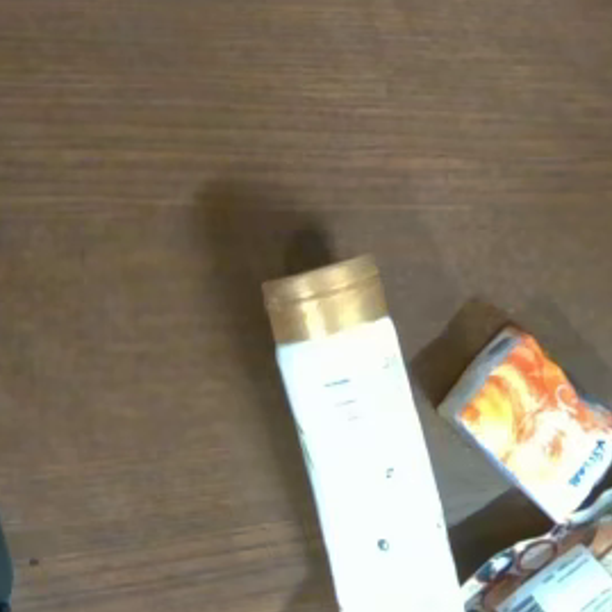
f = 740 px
**Question:** Please check if the gold cap's width goes beyond 6.2 centimeters.
**Answer:** no

**Question:** Please check if the packet near column 544, row 433's width goes beyond 9.1 centimeters.
**Answer:** no

**Question:** Is the gold cap or the packet near column 544, row 433 the nearer one? Tell me briefly.
**Answer:** The gold cap is closer.

**Question:** how long is the thing, the gold cap
Tell me briefly.
**Answer:** I'd put the gold cap at 4.4 centimeters.

**Question:** What would the packet near column 544, row 433 measure tip to tip? Tell me briefly.
**Answer:** I'd put the packet near column 544, row 433 at 7.9 centimeters.

